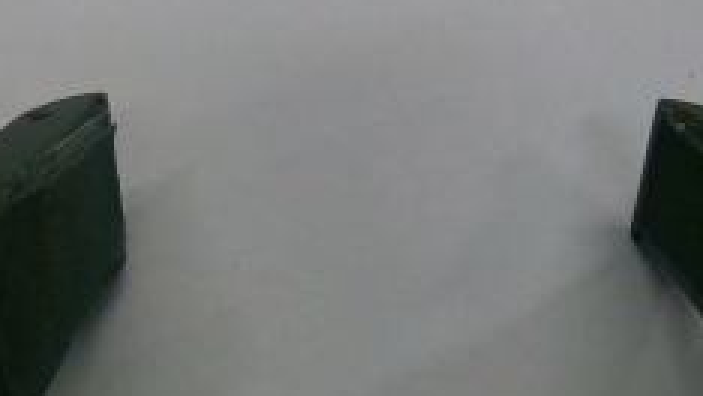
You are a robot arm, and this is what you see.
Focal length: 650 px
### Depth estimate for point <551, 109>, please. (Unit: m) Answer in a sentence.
Relative to the camera, point <551, 109> sits at a depth of 0.12 meters.

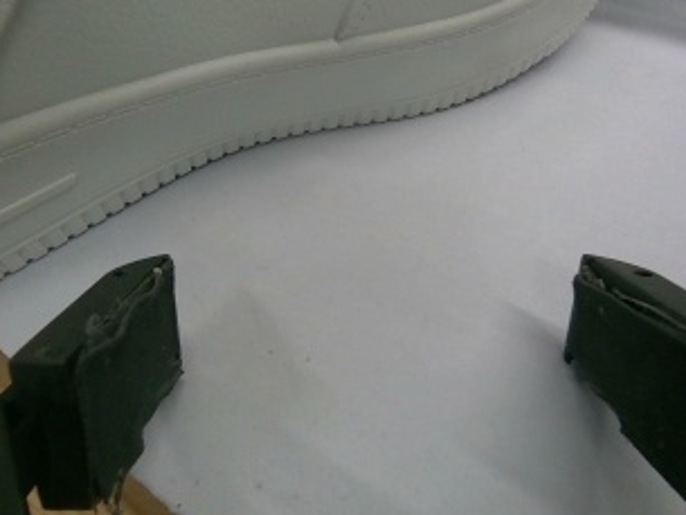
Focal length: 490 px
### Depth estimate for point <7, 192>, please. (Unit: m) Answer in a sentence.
Relative to the camera, point <7, 192> sits at a depth of 0.10 meters.

